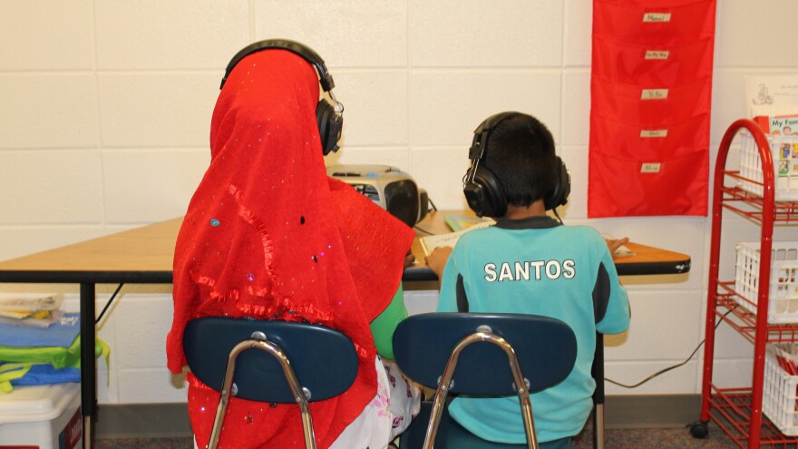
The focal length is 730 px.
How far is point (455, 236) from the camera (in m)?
1.672
